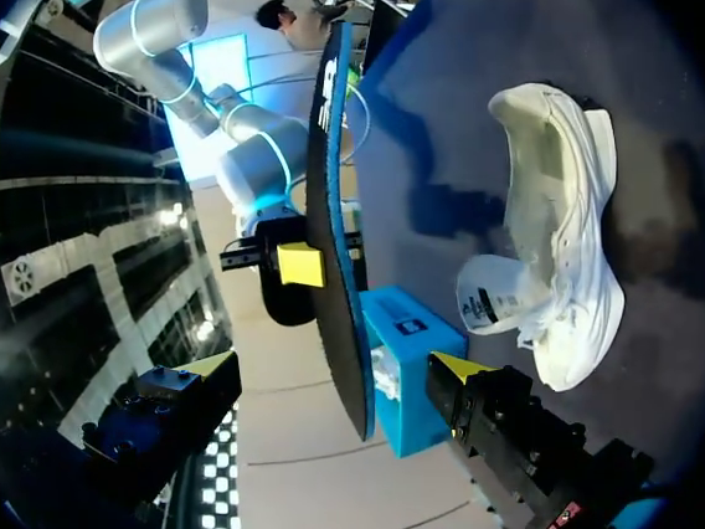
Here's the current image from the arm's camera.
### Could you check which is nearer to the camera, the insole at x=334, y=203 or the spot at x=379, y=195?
The insole at x=334, y=203

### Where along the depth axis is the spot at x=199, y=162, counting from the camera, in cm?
161.0 cm

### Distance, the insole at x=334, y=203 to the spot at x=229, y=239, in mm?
2414 mm

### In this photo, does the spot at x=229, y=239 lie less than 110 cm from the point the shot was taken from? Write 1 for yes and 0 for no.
0

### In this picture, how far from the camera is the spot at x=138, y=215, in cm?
441.6 cm

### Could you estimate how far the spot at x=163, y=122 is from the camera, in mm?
4925 mm

